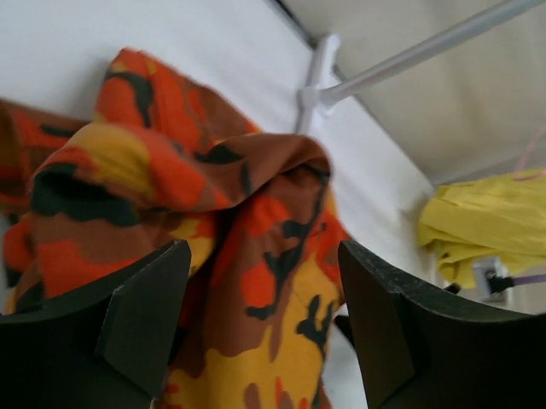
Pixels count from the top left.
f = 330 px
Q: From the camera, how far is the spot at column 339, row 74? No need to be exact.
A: Approximately 65 cm.
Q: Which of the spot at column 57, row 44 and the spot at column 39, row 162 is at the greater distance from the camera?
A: I think the spot at column 57, row 44.
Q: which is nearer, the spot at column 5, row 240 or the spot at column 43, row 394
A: The spot at column 43, row 394.
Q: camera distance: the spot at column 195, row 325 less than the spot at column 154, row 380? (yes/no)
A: no
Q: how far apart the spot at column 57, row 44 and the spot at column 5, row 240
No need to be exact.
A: It's about 17 cm.
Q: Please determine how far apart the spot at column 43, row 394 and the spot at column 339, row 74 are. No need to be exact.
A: About 68 cm, straight-line.
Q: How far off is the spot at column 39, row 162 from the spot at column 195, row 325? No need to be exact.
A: Looks like 16 cm.
